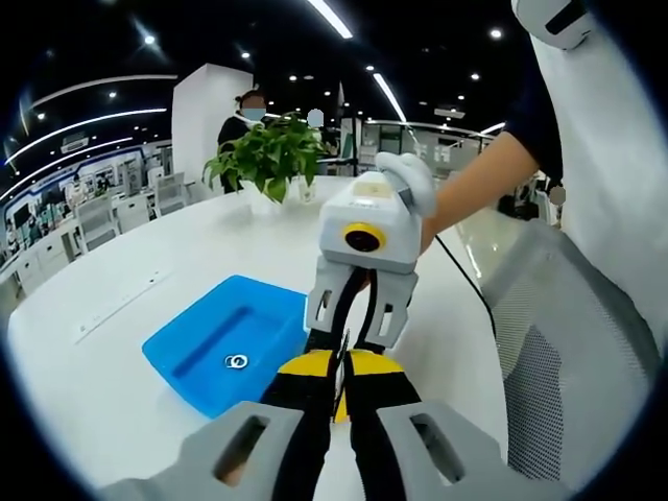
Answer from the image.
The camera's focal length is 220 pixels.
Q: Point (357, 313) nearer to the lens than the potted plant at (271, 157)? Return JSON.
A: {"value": true}
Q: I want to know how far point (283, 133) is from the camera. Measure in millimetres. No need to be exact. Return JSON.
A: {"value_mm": 609}
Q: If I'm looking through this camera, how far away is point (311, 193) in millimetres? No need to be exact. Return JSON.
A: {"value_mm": 818}
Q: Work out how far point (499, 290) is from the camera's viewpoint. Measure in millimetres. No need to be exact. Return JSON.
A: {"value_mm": 299}
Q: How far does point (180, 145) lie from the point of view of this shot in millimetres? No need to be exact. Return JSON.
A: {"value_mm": 2491}
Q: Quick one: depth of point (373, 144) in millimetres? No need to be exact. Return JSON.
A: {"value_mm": 5050}
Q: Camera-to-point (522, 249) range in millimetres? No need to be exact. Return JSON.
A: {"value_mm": 271}
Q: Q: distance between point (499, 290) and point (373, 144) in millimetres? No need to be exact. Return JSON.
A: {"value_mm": 5533}
